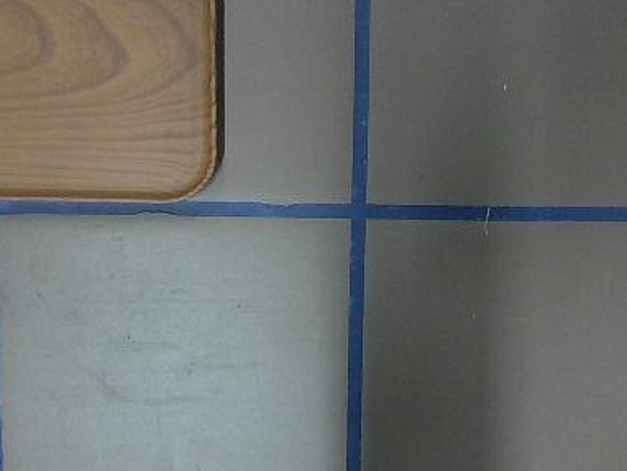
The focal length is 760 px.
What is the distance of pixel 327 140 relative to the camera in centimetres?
50.4

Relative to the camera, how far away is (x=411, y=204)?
506 mm

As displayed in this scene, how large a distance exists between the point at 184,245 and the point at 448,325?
0.608ft

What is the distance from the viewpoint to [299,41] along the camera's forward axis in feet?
1.64

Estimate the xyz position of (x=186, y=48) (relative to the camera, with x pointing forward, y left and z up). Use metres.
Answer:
(0.500, 0.081, 0.119)

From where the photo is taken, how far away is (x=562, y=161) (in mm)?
504

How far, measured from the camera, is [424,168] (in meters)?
0.51

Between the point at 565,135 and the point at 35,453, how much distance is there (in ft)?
1.36

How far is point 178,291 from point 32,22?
192 millimetres

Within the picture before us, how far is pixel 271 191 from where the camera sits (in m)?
0.51

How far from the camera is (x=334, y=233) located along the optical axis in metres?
0.51

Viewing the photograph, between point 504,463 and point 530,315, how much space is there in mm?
106

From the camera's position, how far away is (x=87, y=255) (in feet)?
1.67

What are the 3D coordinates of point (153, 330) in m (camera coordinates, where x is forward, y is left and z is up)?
(0.512, 0.106, -0.064)

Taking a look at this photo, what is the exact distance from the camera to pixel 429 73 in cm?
50.2

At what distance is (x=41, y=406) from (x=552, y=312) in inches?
13.80

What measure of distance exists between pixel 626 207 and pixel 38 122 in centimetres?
39.1

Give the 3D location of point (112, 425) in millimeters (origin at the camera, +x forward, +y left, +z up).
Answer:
(515, 135, -129)
